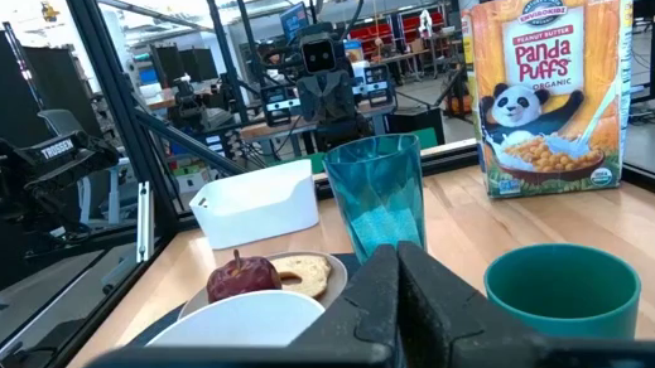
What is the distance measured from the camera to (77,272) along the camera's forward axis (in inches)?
130.74

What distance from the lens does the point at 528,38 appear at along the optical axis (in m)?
0.499

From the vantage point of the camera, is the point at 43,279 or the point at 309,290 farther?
the point at 43,279

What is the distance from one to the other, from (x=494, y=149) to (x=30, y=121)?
130.55 inches

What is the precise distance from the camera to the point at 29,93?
300.0cm

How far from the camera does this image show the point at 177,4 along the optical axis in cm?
465.2

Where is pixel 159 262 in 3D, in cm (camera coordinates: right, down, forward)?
(-27.2, 12.9, 67.6)

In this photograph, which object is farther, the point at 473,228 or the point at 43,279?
the point at 43,279

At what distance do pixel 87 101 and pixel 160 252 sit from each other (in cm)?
356.1

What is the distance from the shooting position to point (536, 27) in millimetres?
492

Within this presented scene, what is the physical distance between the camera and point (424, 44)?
5231 mm

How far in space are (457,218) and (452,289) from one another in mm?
510

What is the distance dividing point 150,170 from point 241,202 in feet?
0.591

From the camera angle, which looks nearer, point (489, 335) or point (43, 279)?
point (489, 335)

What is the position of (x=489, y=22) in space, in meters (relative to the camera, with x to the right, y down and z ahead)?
(0.202, -0.202, 0.505)

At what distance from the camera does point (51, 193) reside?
785mm

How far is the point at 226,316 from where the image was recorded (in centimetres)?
33.6

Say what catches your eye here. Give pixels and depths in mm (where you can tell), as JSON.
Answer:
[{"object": "cup", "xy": [563, 298], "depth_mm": 237}, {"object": "tumbler", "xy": [374, 201]}]
